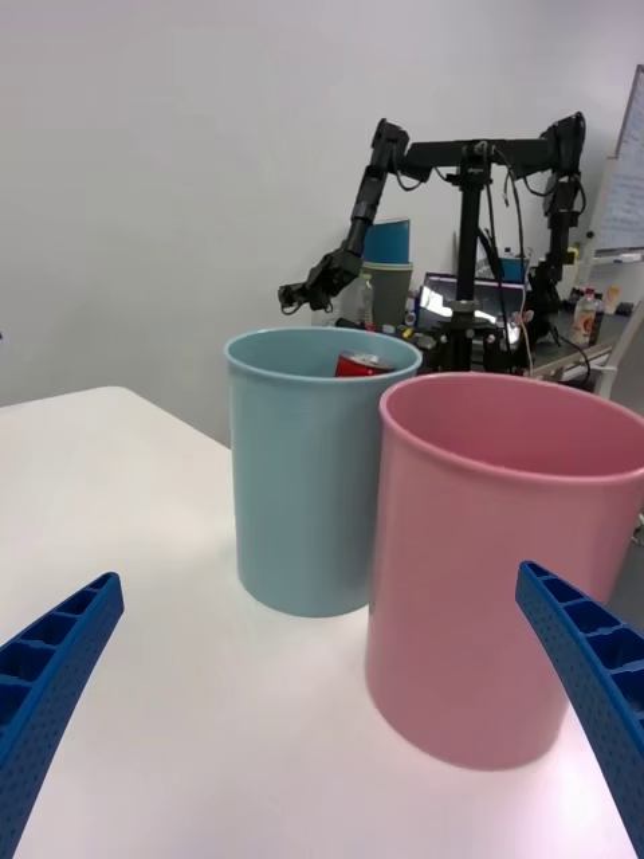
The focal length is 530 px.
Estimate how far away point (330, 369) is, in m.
0.52
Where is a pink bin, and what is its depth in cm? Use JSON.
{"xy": [463, 481], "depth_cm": 26.3}
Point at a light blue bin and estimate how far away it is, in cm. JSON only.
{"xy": [305, 461], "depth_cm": 39.6}
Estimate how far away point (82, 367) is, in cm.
147.1
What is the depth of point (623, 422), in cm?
33.0
